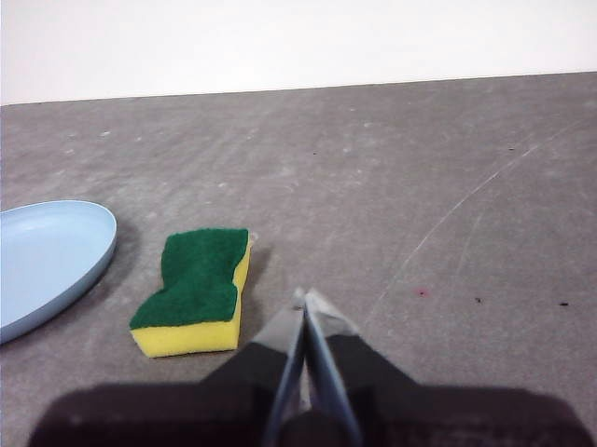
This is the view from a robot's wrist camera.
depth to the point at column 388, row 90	70.5 centimetres
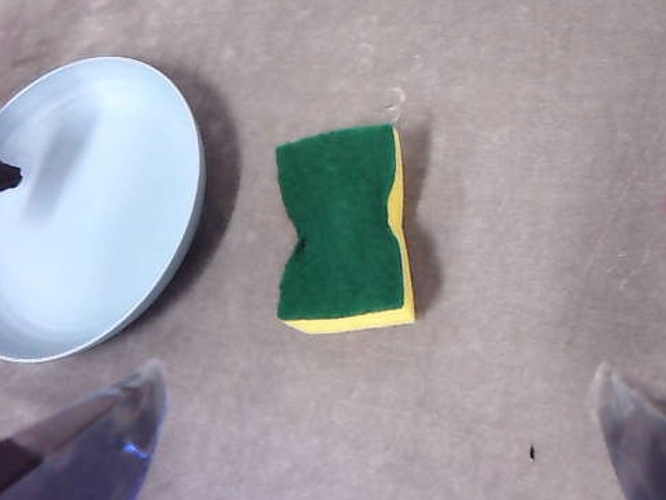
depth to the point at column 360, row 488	30.3 centimetres
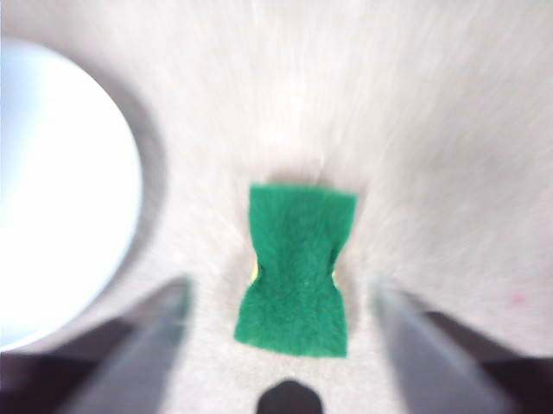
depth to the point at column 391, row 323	11.4 centimetres
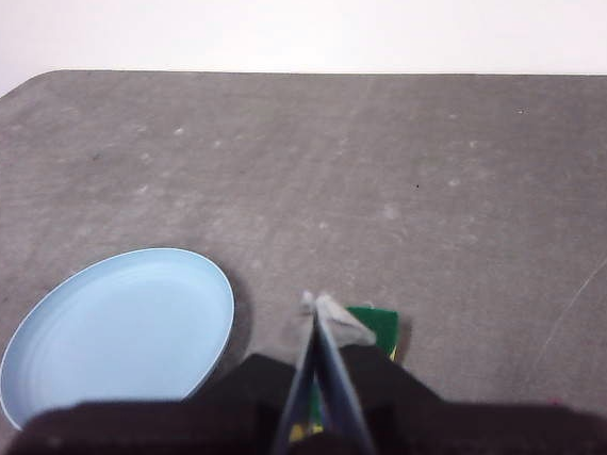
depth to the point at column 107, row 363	42.7 centimetres
